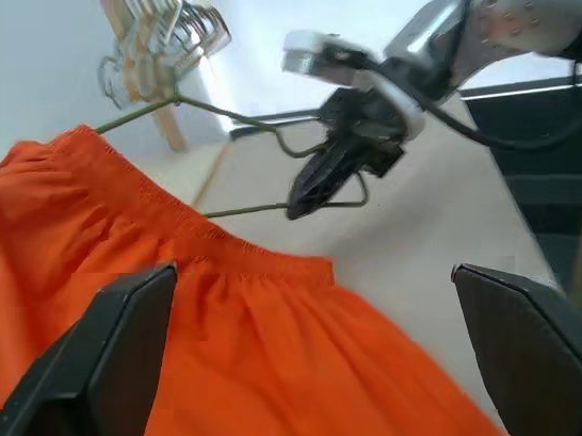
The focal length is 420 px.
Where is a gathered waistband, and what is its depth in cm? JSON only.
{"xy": [107, 173], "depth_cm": 24.8}
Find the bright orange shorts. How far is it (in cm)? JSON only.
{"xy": [293, 391], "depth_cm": 26.8}
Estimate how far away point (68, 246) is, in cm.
23.8
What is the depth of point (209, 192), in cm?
63.8
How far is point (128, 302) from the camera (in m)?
0.076
